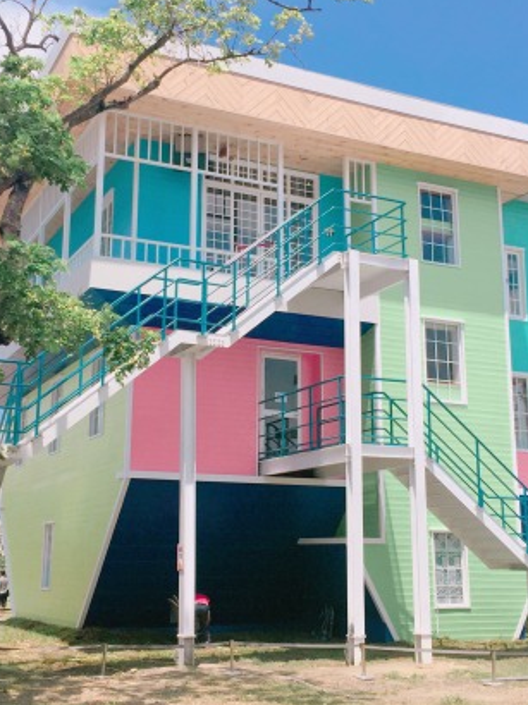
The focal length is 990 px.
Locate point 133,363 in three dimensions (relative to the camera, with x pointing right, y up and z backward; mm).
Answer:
(-1884, -159, -14305)

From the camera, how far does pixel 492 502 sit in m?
21.3

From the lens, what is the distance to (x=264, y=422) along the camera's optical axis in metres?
20.1

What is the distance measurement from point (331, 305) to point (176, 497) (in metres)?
4.79

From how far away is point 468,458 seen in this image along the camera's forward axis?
69.0 feet

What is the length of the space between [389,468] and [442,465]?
1.36 m

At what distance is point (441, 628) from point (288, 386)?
5839mm

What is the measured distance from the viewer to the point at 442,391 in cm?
2141

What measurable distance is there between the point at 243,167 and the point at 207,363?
13.4 feet

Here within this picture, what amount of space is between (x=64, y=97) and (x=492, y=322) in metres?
11.2

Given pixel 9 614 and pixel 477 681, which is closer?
pixel 477 681

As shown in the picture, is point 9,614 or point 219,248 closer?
point 219,248

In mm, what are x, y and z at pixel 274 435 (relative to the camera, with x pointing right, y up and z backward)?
(207, -1667, -19897)

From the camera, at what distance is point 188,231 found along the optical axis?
64.0ft

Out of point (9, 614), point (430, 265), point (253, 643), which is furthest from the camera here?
point (9, 614)

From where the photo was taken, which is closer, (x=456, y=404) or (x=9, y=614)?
(x=456, y=404)

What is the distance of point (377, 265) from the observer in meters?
17.8

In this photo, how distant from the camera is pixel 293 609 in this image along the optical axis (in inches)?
855

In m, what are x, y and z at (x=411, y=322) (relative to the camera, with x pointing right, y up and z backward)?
(2.65, 0.54, -17.76)

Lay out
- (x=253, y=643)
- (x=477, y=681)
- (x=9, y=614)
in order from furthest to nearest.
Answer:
(x=9, y=614), (x=253, y=643), (x=477, y=681)

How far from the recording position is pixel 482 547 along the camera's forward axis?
18385 millimetres

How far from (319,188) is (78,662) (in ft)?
35.3

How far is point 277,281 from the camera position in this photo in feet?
55.0
